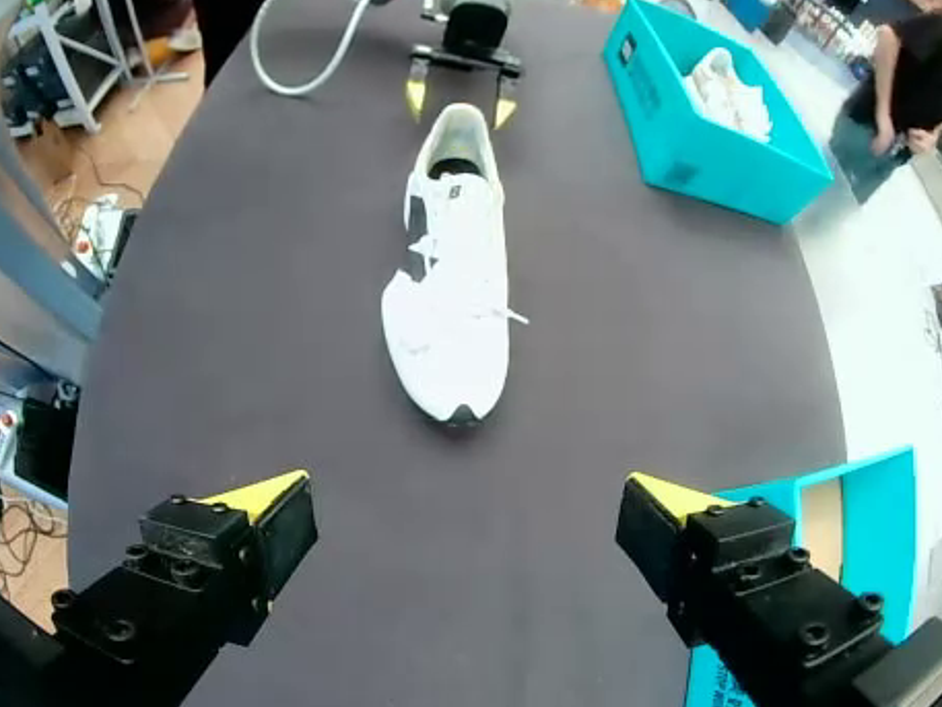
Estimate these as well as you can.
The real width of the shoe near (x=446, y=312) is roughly 9.8 cm.
